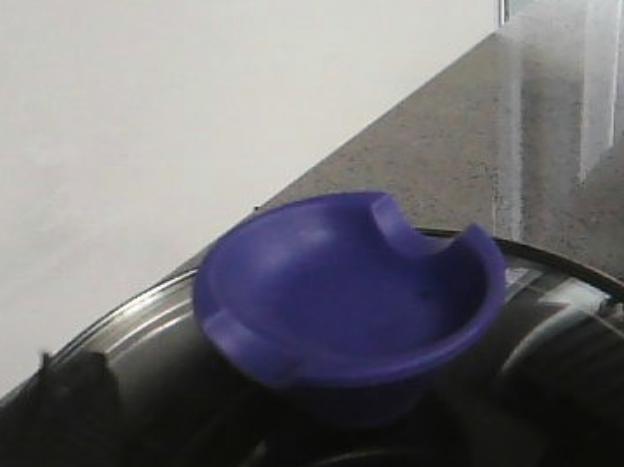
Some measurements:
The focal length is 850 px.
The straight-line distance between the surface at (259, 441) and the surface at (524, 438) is 6.8 cm.
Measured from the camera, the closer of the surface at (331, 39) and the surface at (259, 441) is the surface at (259, 441).
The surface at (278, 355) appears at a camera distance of 15.6 cm.
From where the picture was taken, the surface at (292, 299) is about 18.2 cm away.
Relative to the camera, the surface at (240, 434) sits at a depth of 23.3 cm.
